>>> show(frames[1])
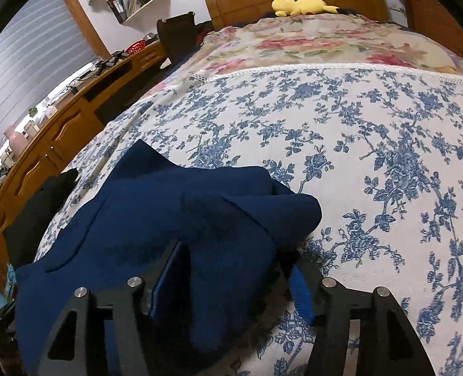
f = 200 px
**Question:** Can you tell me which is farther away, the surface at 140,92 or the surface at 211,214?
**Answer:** Farther: the surface at 140,92

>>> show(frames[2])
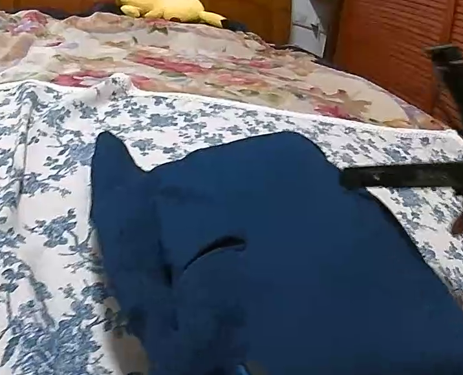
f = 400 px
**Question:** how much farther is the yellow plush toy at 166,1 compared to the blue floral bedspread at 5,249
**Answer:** It's 1338 mm farther away.

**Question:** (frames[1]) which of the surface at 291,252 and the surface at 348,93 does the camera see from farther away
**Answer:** The farther one is the surface at 348,93.

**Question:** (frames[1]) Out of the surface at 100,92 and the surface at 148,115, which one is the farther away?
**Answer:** I think the surface at 100,92.

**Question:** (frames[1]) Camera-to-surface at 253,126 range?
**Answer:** I'd estimate 265 mm.

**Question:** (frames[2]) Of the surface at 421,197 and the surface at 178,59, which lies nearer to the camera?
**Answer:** It looks like the surface at 421,197 is nearer.

